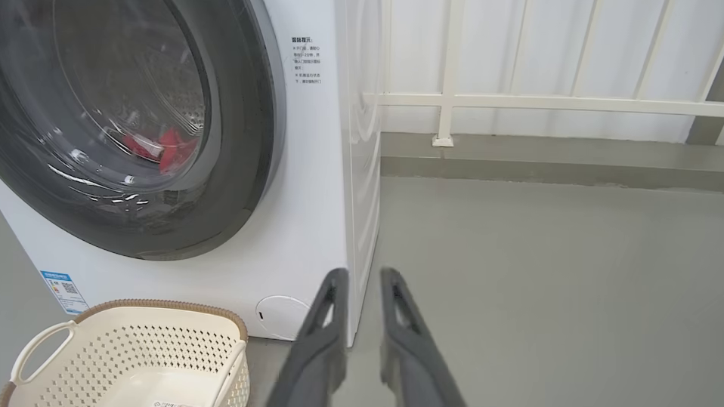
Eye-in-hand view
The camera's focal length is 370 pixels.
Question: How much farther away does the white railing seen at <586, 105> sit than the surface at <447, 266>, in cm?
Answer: 39.9 centimeters.

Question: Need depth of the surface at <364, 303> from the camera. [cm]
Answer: 77.2 centimeters.

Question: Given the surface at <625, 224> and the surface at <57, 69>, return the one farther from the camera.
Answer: The surface at <625, 224>.

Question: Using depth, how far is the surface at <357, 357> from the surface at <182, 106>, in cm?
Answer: 50.8 centimeters.

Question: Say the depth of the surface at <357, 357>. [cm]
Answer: 65.2 centimeters.

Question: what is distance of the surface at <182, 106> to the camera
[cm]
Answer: 56.8 centimeters.

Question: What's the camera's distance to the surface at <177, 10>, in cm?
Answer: 39.7 centimeters.

